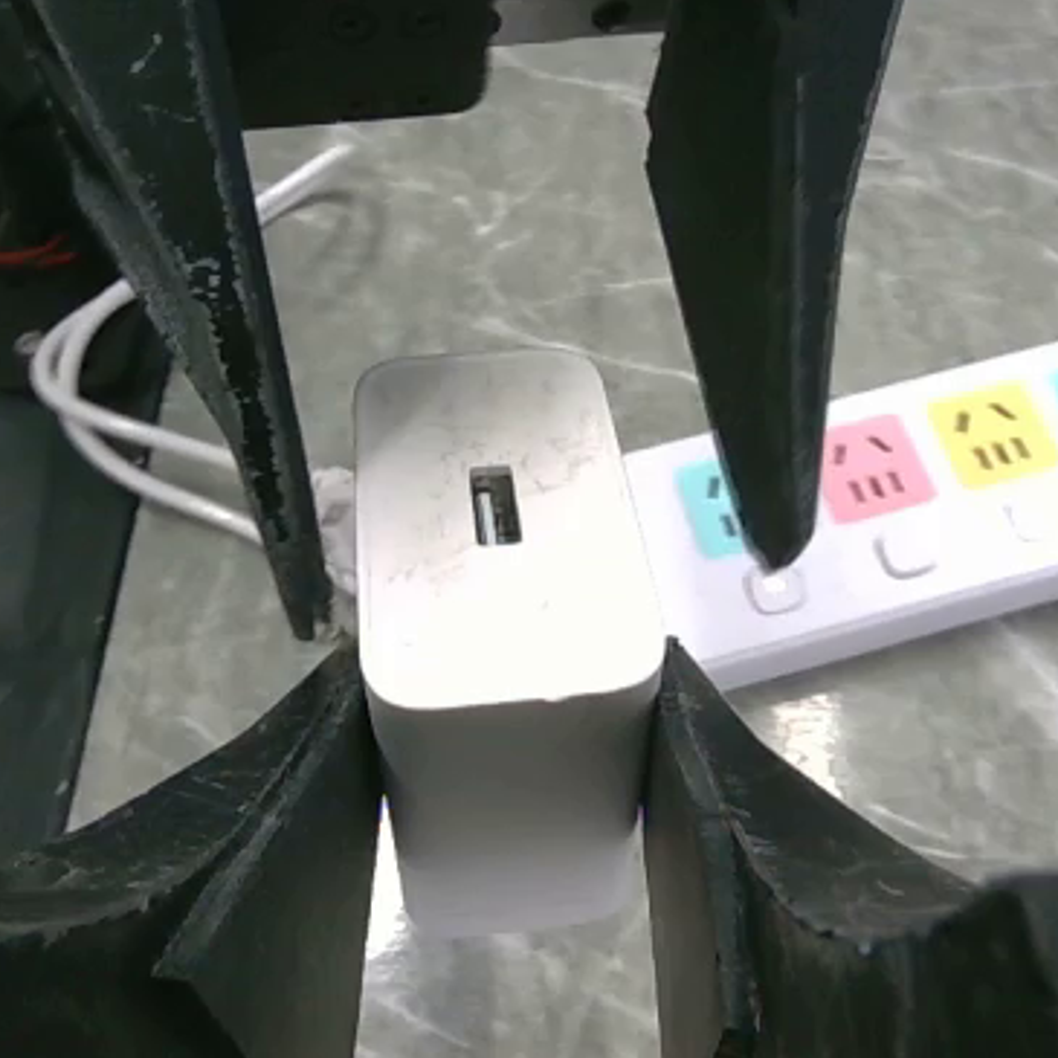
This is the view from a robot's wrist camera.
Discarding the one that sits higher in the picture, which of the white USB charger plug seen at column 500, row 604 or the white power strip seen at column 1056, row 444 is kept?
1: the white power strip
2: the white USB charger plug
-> 2
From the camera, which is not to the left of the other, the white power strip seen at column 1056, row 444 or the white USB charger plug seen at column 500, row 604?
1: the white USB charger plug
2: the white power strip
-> 2
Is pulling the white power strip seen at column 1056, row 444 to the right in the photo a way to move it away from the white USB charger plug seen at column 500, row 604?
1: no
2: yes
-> 2
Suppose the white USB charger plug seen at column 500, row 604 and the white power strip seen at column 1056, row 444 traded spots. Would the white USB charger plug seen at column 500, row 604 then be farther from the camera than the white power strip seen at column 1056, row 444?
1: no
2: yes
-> 2
